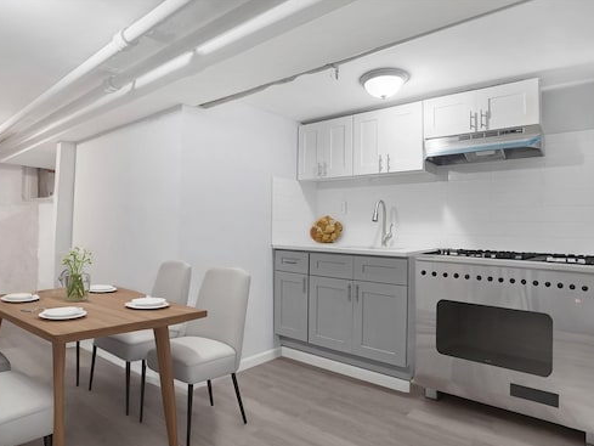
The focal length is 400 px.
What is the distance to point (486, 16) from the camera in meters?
1.95

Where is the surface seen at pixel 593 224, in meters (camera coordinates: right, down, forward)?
(2.04, 0.01, 2.69)

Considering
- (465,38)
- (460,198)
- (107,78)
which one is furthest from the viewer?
(460,198)

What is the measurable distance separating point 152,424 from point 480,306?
2.22m

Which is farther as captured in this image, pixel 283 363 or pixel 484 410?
pixel 283 363

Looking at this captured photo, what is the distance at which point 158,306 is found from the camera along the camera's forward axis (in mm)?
2233

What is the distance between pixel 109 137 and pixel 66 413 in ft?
8.32

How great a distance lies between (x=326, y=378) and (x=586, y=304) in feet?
6.22

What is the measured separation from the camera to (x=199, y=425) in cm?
244

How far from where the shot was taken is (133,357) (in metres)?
2.62

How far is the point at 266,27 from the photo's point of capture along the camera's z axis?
1.78 metres

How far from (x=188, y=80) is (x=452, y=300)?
7.63ft

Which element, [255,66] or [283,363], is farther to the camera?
[283,363]

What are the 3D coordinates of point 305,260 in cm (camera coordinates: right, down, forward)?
(8, 33, 352)

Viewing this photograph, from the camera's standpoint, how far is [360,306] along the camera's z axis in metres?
3.15

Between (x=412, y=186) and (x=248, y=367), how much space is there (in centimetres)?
214

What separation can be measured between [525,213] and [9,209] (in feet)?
25.2

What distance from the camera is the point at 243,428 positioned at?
7.93 feet

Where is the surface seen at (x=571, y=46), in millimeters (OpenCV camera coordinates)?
(1578, -1012, 2252)

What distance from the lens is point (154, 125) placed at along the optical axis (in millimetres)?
3488

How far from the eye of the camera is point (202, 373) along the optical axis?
223 centimetres

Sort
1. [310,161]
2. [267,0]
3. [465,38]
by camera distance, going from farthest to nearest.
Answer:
[310,161]
[465,38]
[267,0]
